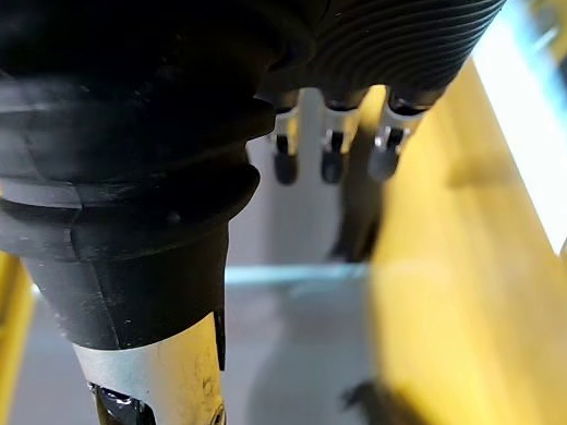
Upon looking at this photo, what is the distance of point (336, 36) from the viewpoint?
70mm

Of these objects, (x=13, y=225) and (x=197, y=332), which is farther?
(x=197, y=332)

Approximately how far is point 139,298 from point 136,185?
0.03 m

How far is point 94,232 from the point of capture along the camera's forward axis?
0.06 meters

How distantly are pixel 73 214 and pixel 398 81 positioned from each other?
80 mm

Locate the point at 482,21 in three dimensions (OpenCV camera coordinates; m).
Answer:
(0.043, -0.042, 0.071)

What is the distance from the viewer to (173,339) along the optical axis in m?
0.08

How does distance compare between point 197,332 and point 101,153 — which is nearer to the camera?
point 101,153

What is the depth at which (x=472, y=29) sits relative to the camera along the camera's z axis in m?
0.07

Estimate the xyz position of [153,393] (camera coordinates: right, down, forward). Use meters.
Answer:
(-0.033, 0.046, 0.084)

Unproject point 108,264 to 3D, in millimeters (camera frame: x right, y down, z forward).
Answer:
(-33, 10, 63)

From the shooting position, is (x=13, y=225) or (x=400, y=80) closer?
(x=13, y=225)

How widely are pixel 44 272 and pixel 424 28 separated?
9.2 cm

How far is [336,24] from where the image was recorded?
0.217 ft

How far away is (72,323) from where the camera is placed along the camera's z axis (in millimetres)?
71

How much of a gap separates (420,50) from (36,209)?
0.09 metres

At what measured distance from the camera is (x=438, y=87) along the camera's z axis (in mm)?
93

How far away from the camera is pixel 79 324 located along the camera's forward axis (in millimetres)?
71

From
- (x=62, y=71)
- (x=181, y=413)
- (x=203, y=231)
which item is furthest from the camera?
(x=181, y=413)

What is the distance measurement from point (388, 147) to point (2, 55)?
0.500 ft

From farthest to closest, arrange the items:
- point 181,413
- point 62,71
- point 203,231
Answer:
point 181,413
point 203,231
point 62,71

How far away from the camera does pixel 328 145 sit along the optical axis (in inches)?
6.67
